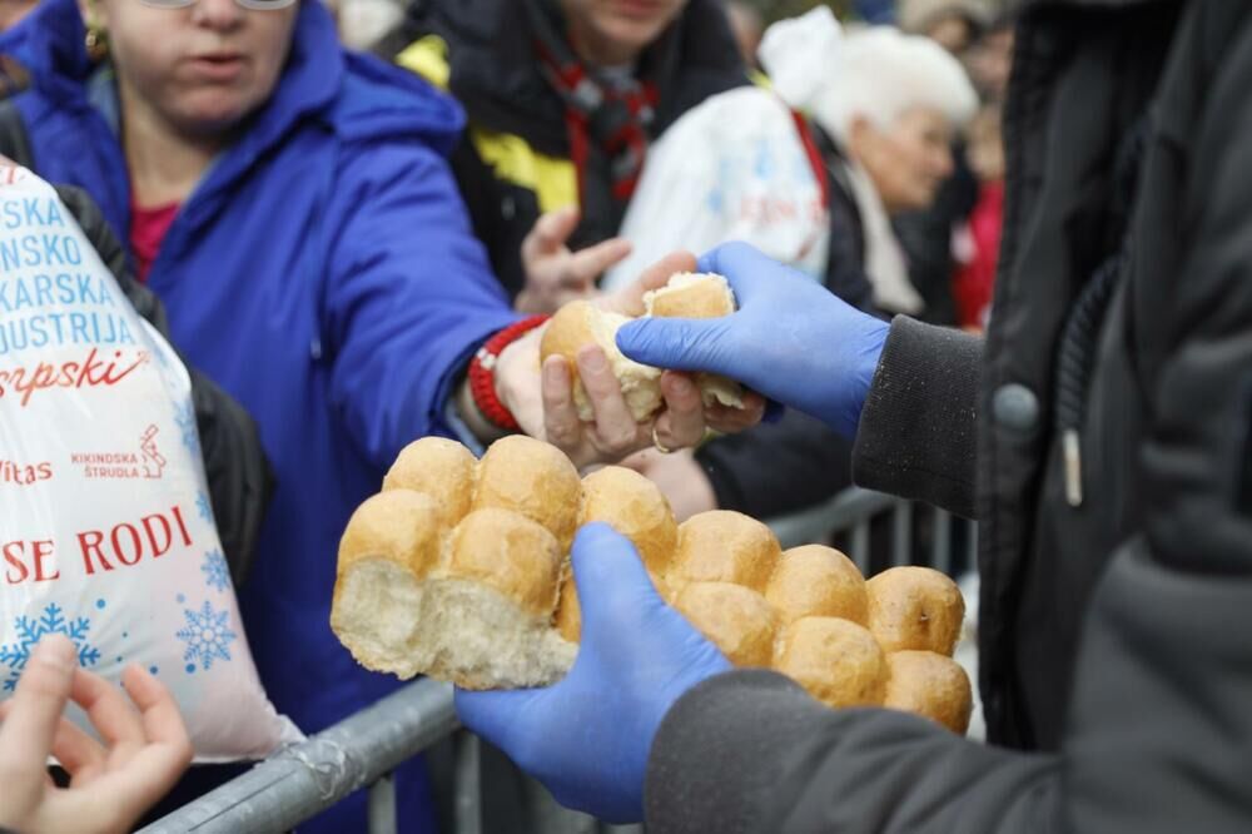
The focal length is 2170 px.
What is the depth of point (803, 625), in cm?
116.3
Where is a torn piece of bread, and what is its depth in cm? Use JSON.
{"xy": [630, 371], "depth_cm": 144.6}
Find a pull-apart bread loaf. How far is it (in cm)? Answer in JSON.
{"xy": [716, 571], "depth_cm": 118.7}
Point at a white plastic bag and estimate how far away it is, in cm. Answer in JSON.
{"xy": [729, 187], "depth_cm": 189.0}
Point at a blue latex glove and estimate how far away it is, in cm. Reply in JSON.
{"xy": [601, 686], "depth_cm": 111.6}
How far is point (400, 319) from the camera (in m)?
1.55
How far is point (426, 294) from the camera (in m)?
1.56
